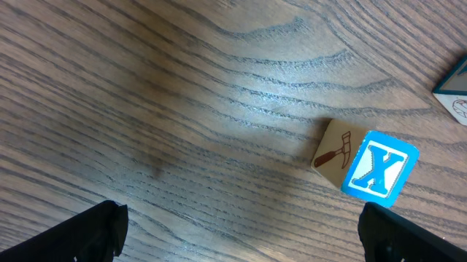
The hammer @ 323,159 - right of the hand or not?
Yes.
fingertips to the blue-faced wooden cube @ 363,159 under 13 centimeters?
Yes.
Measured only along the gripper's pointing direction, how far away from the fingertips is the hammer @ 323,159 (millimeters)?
35 millimeters.
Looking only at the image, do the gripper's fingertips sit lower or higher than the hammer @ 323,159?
Lower.
